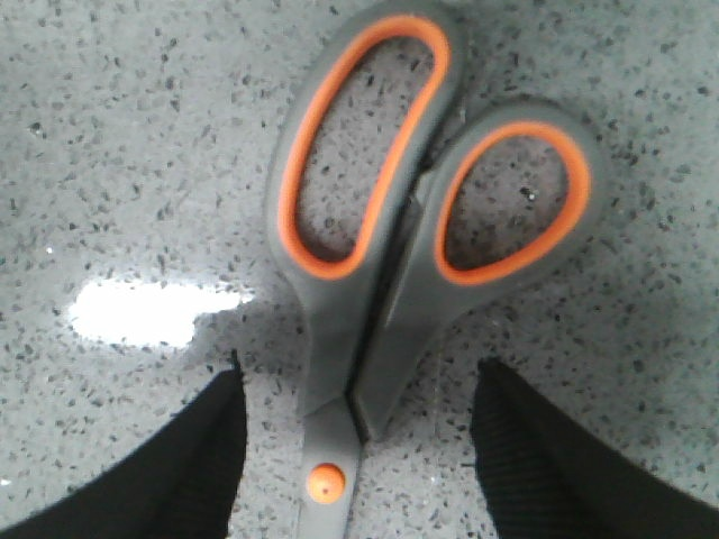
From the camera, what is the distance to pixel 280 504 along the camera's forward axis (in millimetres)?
153

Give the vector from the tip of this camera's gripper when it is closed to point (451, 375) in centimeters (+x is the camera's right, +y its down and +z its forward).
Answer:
(2.3, 0.0, 3.1)

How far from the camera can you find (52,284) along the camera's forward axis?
0.15 metres

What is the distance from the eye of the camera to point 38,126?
0.465 feet

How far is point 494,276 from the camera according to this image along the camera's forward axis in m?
0.13

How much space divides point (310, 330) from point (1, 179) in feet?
0.29

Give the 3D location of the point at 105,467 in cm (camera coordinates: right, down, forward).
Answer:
(-7.1, 5.7, 15.2)

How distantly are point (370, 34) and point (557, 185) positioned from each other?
60 mm

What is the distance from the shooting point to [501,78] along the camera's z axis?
0.14 meters

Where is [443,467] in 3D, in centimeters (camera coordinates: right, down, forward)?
(2.2, 5.8, 15.2)

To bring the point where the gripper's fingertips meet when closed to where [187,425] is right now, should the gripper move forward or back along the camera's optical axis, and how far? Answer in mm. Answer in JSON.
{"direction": "back", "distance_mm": 27}

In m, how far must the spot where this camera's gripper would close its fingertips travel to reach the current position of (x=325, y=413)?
0.03

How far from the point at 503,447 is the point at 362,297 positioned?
51mm

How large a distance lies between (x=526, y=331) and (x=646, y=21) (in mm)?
84

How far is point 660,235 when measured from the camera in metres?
0.14

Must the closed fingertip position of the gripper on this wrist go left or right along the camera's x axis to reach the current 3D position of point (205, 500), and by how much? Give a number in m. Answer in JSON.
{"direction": "left", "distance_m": 0.025}

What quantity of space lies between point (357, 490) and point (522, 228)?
84 millimetres

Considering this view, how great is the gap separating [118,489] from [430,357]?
0.298ft

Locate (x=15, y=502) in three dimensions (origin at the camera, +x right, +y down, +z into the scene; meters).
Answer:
(-0.097, 0.068, 0.154)

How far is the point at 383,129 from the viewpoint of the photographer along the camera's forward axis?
141 millimetres

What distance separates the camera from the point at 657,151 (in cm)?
14.2

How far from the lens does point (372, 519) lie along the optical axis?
153 mm
